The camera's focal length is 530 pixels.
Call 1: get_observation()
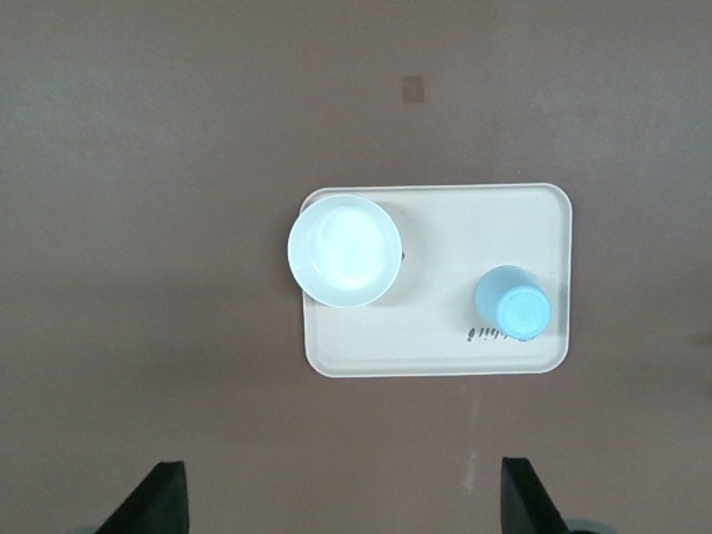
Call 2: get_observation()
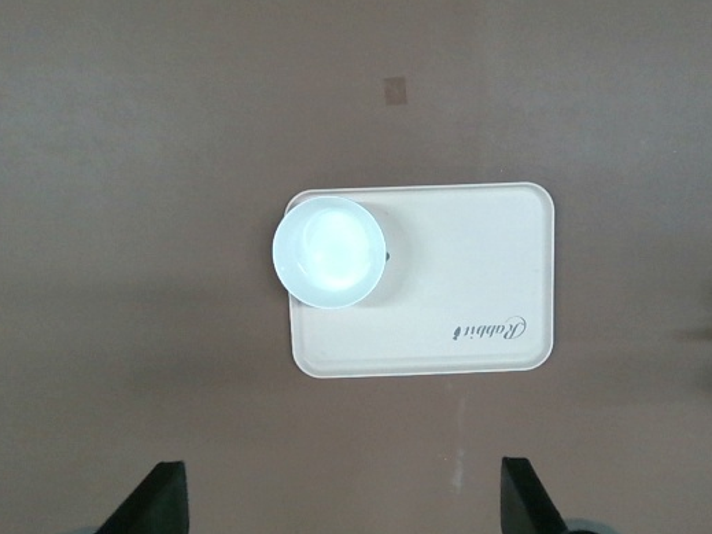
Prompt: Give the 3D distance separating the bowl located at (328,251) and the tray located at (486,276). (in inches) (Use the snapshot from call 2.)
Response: about 7.3 inches

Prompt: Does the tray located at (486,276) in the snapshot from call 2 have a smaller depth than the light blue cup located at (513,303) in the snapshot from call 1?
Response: no

